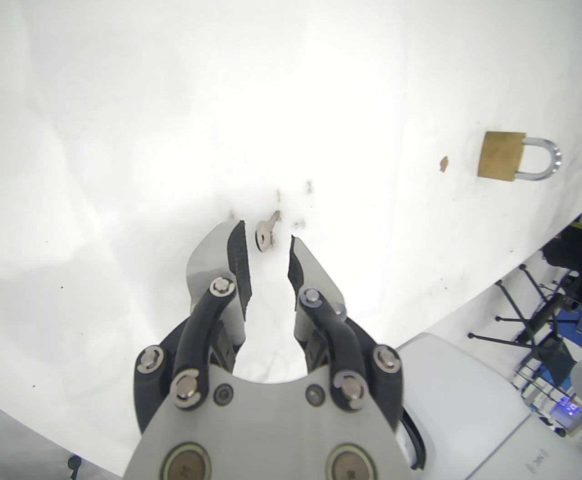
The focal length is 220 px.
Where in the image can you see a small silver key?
[266, 232]

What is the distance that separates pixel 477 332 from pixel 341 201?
3022 millimetres

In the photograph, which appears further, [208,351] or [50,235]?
[50,235]

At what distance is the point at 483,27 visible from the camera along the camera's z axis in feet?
0.497

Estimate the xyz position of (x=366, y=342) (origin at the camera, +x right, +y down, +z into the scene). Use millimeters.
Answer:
(32, 36, 76)

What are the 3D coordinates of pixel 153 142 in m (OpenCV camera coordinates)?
(-0.063, -0.051, 0.109)

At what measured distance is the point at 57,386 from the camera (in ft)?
0.460

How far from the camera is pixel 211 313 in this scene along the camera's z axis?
0.078 metres

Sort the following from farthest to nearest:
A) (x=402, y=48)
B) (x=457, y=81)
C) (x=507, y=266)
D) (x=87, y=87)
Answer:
(x=507, y=266)
(x=457, y=81)
(x=402, y=48)
(x=87, y=87)

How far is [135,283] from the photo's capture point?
13.3 centimetres

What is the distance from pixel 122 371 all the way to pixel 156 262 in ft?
0.312

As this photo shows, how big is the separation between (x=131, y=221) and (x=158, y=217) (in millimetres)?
14

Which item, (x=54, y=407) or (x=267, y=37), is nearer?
(x=267, y=37)

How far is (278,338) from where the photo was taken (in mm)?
200

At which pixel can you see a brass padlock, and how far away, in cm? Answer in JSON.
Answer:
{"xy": [502, 155], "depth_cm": 19.0}

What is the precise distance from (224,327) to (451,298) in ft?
1.160

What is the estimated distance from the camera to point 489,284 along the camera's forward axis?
1.108 ft

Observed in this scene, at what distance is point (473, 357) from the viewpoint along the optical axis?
0.368 metres

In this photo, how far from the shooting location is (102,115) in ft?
0.319
